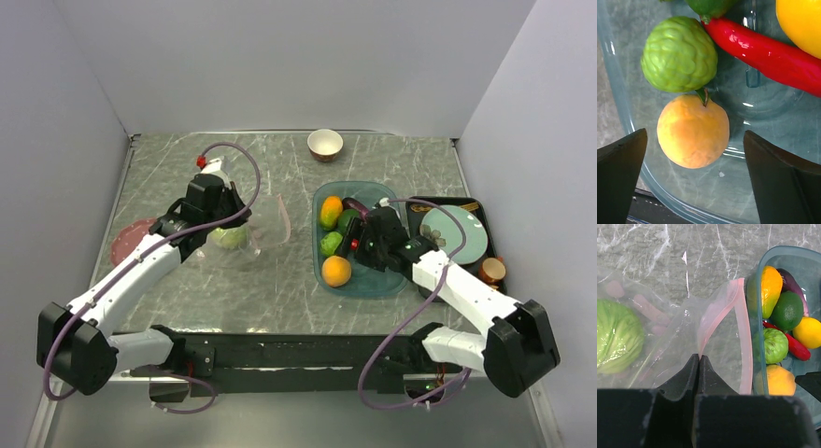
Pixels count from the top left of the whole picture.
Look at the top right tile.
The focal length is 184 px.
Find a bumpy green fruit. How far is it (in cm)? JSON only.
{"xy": [679, 54], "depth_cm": 15.2}
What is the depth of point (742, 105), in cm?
21.2
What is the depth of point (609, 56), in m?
0.283
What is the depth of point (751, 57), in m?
0.153
